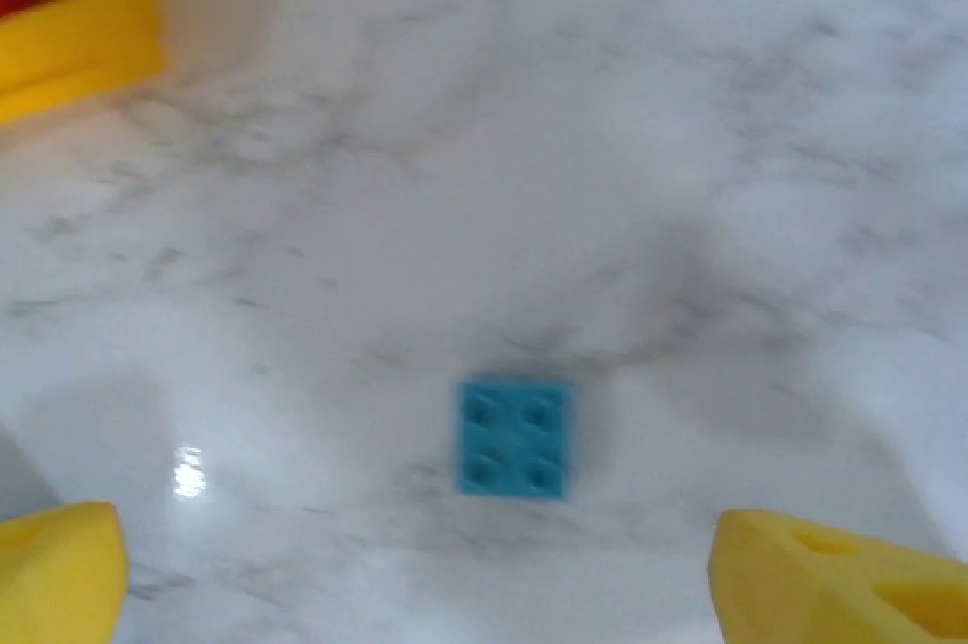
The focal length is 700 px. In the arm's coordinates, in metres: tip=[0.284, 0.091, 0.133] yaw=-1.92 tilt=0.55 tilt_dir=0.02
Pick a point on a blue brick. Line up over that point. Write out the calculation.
Blue brick: at (511, 420)
Where the gripper would land: (501, 435)
Offset right in the picture ≈ 0.003 m
Offset up in the picture ≈ 0.004 m
Picture right, in the arm's axes = (cos(yaw), sin(yaw)) = (cos(-1.92), sin(-1.92)) = (-0.342, -0.940)
Picture up, in the arm's axes = (-sin(yaw), cos(yaw)) = (0.940, -0.342)
Move = offset right × picture right + offset up × picture up = 0.003 × (-0.342, -0.940) + 0.004 × (0.940, -0.342) = (0.003, -0.004) m
New position = tip + move = (0.284, 0.091) + (0.003, -0.004) = (0.287, 0.087) m
Distance to move = √(0.003² + (-0.004)²) = 0.005 m
Already lined up (within 0.02 m)? 0.005 < 0.02, so yes
